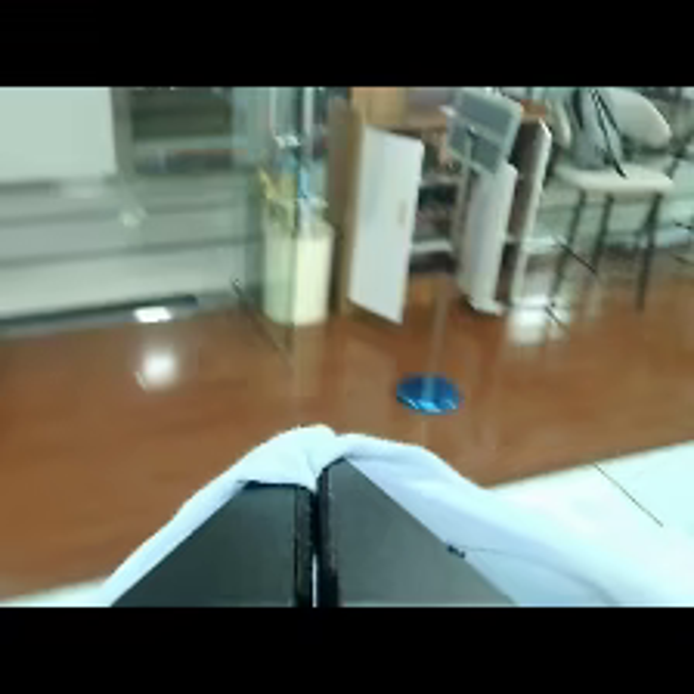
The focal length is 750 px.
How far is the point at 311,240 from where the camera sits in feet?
5.536

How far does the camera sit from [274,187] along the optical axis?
1.672m
